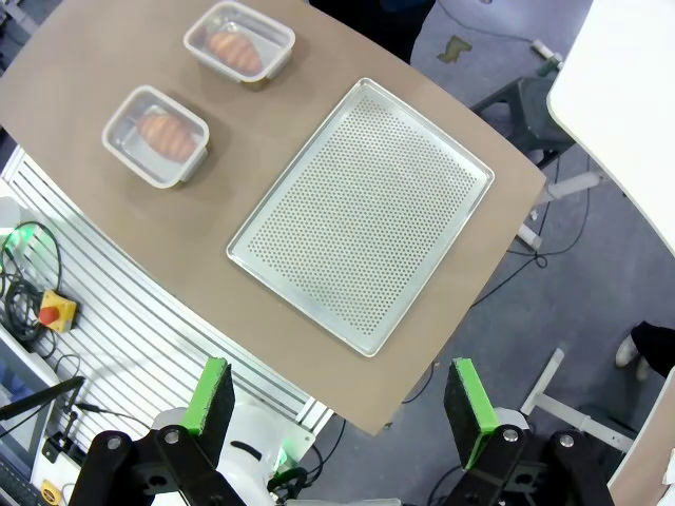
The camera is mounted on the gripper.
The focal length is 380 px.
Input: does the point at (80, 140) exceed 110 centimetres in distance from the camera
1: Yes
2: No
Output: 2
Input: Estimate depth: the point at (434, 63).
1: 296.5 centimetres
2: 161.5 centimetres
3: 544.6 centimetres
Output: 2
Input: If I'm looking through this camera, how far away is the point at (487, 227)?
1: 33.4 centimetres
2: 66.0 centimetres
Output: 2
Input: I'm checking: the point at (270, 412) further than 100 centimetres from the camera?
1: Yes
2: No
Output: 2
